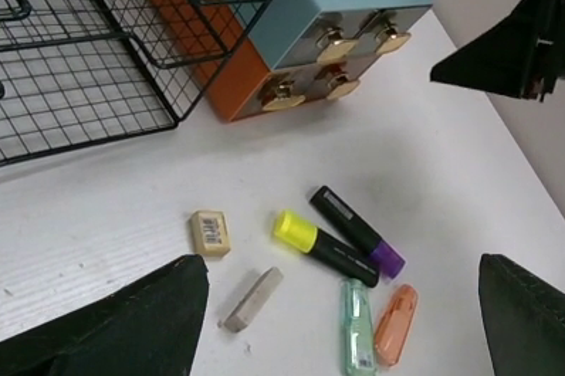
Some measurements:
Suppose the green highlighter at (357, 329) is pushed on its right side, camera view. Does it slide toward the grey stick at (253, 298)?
yes
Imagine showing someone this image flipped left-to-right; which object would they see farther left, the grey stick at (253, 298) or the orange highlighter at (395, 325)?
the orange highlighter
